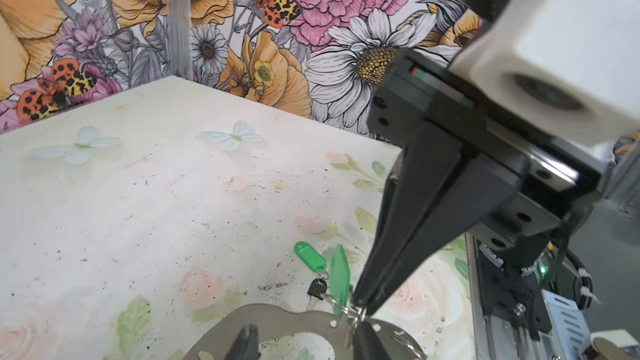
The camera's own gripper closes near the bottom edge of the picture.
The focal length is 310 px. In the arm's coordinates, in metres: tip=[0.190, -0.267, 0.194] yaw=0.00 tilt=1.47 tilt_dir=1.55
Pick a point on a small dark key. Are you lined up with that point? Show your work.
Small dark key: at (318, 289)
Where the gripper would land if lowered straight down: below the picture
Gap right in the picture ≈ 0.049 m
Gap up in the picture ≈ 0.171 m
Picture right, in the arm's axes = (cos(yaw), sin(yaw)) = (cos(0.00), sin(0.00)) = (1.000, 0.000)
Picture up, in the arm's axes = (-sin(yaw), cos(yaw)) = (0.000, 1.000)
Move = gap right × picture right + gap up × picture up = 0.049 × (1.000, 0.000) + 0.171 × (0.000, 1.000) = (0.049, 0.171) m
Goal = tip + move = (0.190, -0.267) + (0.049, 0.171) = (0.239, -0.096) m
Length of the move = √(0.049² + 0.171²) = 0.178 m
Lined up (within 0.02 m)? 0.178 ≥ 0.02, so no
